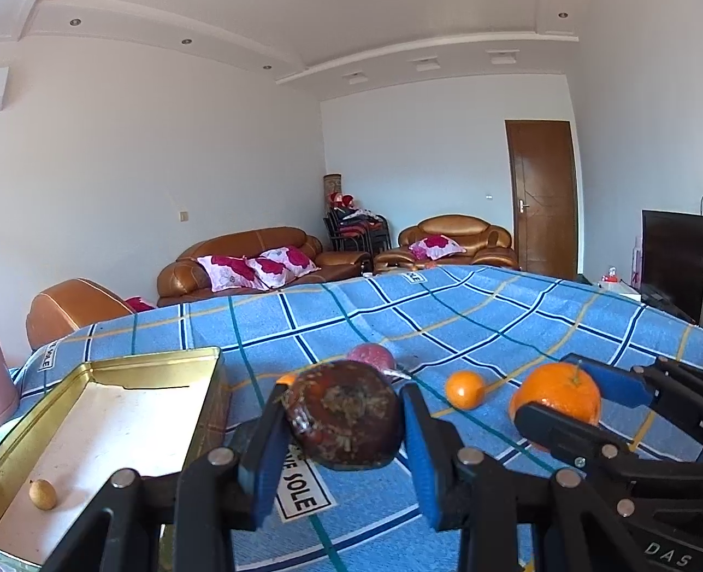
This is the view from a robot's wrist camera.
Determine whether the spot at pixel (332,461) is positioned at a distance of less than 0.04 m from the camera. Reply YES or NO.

NO

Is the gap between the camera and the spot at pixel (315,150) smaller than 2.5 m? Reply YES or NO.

NO

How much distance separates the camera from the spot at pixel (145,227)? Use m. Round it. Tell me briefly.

It's roughly 2.3 m from the lens.

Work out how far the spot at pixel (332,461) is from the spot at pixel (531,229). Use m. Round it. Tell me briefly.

That's roughly 4.4 m.

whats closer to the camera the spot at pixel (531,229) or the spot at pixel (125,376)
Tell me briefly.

The spot at pixel (125,376), by the look of it.

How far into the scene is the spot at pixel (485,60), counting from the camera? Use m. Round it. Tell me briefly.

Close to 3.1 m.

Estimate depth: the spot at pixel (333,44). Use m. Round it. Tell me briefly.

Approximately 3.0 m.

